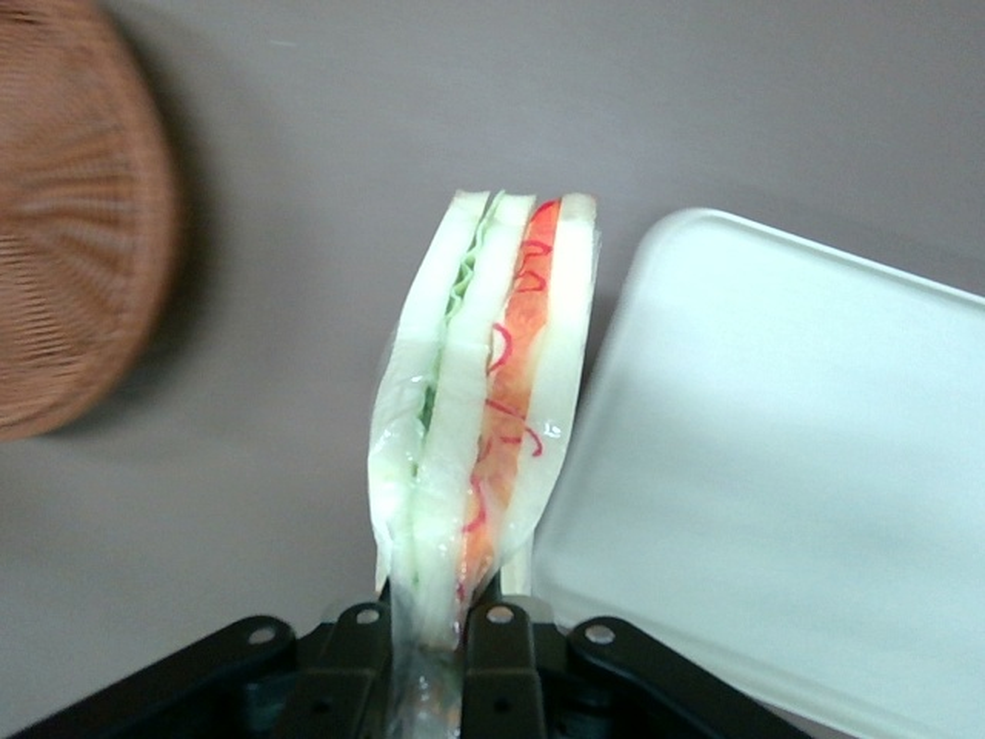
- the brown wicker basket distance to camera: 37.1 centimetres
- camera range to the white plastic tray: 34.8 centimetres
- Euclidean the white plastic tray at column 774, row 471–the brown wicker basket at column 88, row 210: 44.8 centimetres
